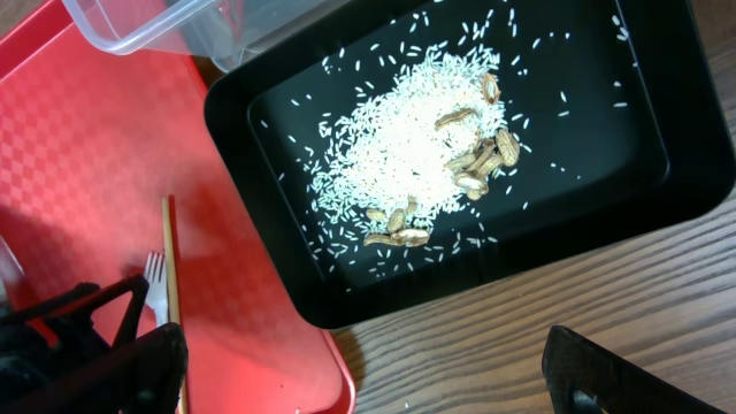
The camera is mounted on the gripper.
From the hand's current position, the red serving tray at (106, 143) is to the left.
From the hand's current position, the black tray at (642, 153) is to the right.
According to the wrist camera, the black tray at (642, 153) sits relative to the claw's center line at 5mm up.
